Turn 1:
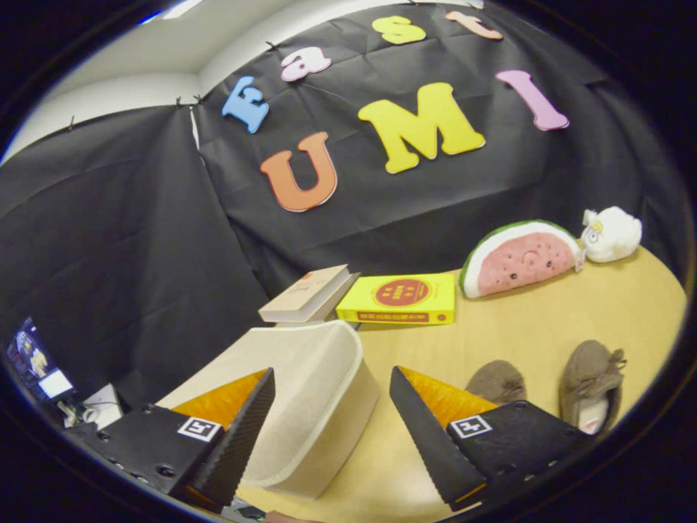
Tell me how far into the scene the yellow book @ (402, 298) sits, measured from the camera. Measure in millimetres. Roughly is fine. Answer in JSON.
{"result_mm": 518}

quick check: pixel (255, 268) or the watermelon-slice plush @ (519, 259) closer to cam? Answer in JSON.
{"result": "watermelon-slice plush @ (519, 259)"}

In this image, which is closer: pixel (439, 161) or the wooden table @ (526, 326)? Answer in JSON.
{"result": "wooden table @ (526, 326)"}

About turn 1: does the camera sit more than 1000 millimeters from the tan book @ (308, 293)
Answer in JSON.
{"result": false}

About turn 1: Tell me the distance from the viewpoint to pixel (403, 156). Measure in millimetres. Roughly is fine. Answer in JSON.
{"result_mm": 727}

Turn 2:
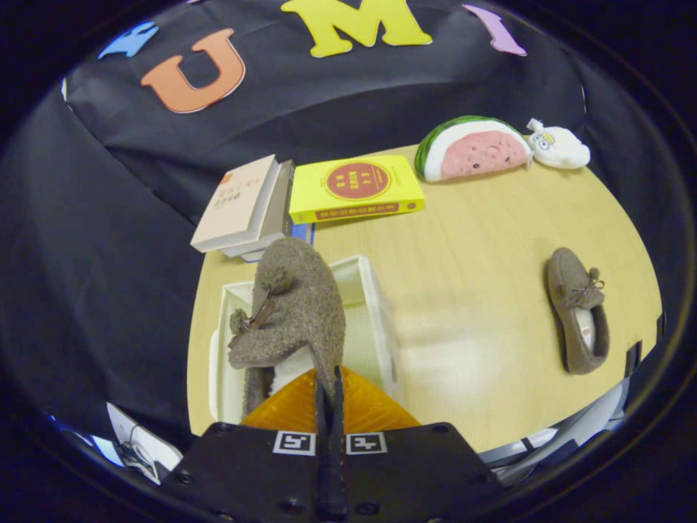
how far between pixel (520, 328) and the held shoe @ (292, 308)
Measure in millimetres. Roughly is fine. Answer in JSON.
{"result_mm": 348}

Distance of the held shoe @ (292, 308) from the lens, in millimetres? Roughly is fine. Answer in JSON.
{"result_mm": 142}

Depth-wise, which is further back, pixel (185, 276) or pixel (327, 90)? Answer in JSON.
{"result": "pixel (185, 276)"}

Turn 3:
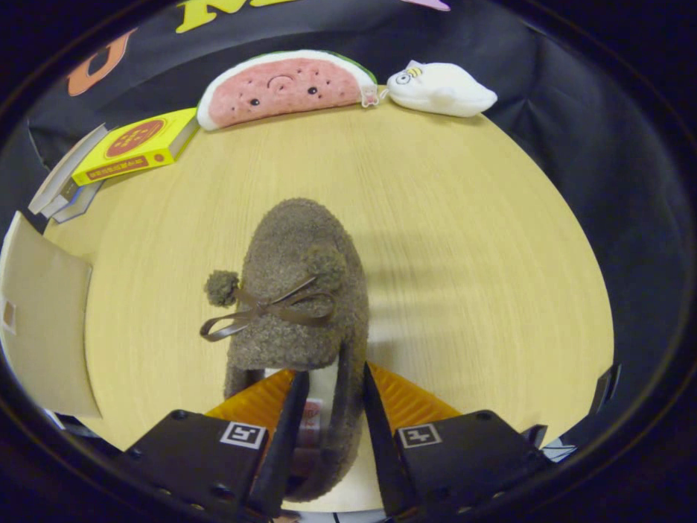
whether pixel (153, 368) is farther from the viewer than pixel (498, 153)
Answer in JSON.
{"result": false}

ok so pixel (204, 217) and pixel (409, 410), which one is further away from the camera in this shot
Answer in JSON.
{"result": "pixel (204, 217)"}

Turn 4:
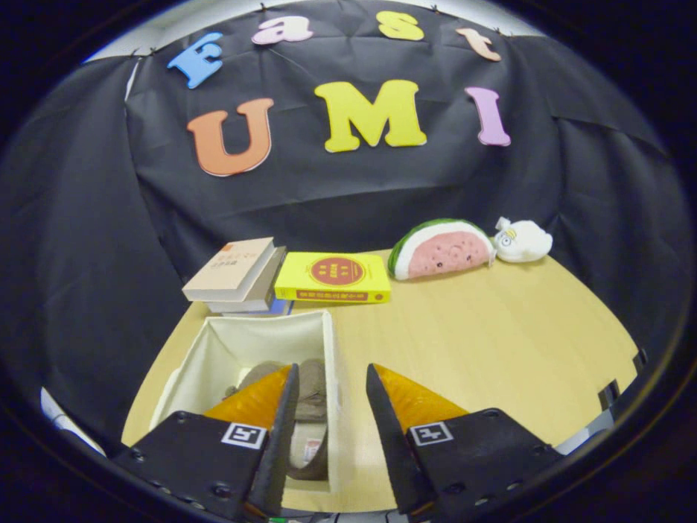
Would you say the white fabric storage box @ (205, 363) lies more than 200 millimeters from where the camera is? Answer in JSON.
{"result": true}

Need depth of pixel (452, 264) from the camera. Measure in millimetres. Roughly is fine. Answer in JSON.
{"result_mm": 583}

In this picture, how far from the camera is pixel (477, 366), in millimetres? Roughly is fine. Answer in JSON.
{"result_mm": 335}

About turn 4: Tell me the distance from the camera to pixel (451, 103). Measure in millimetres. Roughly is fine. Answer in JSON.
{"result_mm": 632}

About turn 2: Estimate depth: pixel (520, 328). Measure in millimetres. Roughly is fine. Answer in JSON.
{"result_mm": 287}

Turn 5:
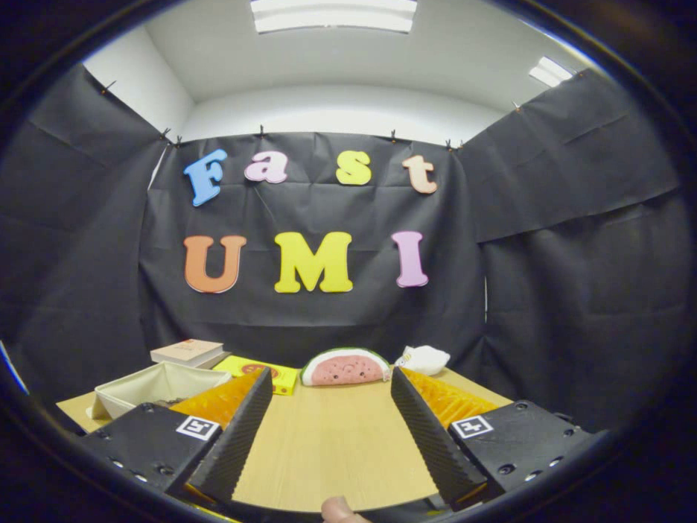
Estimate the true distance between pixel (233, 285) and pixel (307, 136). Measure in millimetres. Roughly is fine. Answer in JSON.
{"result_mm": 1056}

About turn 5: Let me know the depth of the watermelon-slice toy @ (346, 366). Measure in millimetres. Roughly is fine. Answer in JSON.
{"result_mm": 716}

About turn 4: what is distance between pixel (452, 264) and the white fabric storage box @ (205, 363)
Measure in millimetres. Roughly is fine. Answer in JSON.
{"result_mm": 589}

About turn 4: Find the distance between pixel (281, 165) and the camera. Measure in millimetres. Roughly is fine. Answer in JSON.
{"result_mm": 747}

